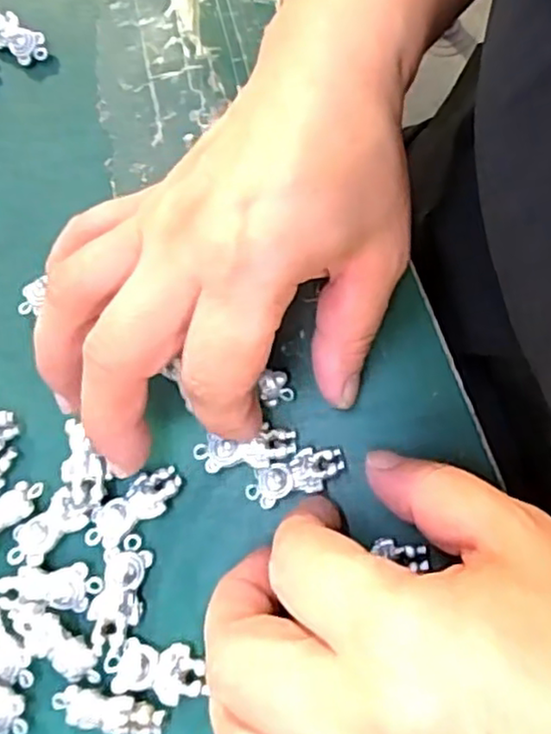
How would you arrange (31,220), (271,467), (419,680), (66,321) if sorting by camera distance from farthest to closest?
1. (31,220)
2. (271,467)
3. (66,321)
4. (419,680)

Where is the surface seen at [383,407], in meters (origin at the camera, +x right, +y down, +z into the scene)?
(0.039, 0.012, 0.238)

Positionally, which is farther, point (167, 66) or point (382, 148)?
point (167, 66)

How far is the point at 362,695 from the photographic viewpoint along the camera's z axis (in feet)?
0.542

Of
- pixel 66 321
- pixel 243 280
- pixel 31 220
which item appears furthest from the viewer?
pixel 31 220

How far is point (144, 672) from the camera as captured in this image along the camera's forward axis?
22.9cm

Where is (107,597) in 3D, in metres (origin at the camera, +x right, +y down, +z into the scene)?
(-0.050, 0.068, 0.234)

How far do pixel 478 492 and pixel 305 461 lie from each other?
60 mm

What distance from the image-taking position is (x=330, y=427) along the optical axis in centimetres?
23.9

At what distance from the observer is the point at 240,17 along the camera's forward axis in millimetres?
270

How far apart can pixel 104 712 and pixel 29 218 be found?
0.168 meters

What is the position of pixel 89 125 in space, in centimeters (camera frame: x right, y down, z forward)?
(-7.4, -9.9, 26.8)

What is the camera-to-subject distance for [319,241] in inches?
7.23

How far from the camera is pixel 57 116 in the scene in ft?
0.893

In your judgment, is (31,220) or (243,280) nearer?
(243,280)

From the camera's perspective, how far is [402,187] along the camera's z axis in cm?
19.7

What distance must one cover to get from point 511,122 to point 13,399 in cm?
19.2

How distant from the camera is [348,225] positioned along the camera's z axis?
0.614 feet

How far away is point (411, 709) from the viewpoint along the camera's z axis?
6.33 inches

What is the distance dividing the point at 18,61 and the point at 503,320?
0.221 m

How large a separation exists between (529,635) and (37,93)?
0.854 feet

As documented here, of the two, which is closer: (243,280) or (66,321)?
(243,280)

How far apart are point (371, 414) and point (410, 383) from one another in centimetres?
1.7
